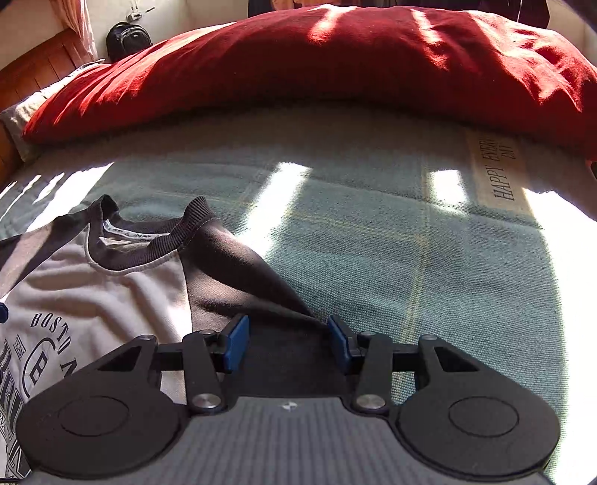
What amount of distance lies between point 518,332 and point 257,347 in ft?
0.56

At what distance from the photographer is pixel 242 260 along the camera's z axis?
0.596ft

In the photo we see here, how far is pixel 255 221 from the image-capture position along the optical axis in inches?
8.90

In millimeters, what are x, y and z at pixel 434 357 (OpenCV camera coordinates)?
(45, 31, 74)

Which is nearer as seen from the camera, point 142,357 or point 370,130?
point 142,357

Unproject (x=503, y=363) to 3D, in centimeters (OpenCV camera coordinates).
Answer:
(13.1, 6.5, 12.3)

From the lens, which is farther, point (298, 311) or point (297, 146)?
point (297, 146)

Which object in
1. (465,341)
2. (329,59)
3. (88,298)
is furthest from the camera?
(329,59)

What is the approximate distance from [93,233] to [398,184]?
316 millimetres

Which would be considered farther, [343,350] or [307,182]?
[307,182]

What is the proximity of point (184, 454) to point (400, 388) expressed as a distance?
0.395 feet

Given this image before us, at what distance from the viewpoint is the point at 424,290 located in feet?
0.55

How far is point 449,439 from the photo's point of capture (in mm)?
40

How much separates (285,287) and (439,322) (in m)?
0.10

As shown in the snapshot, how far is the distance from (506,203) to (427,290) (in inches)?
5.38

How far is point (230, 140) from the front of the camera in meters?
0.33

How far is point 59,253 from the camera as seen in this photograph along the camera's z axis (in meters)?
0.25

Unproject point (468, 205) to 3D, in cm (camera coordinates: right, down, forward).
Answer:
(15.5, -4.5, 20.3)

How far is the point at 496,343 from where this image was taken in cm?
13.2

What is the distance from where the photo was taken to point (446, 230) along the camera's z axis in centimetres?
19.2

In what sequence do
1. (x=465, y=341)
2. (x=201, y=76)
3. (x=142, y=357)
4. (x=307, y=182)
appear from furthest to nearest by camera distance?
(x=201, y=76), (x=307, y=182), (x=465, y=341), (x=142, y=357)

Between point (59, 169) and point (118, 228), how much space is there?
0.52 meters

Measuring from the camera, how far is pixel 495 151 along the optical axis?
0.800 feet
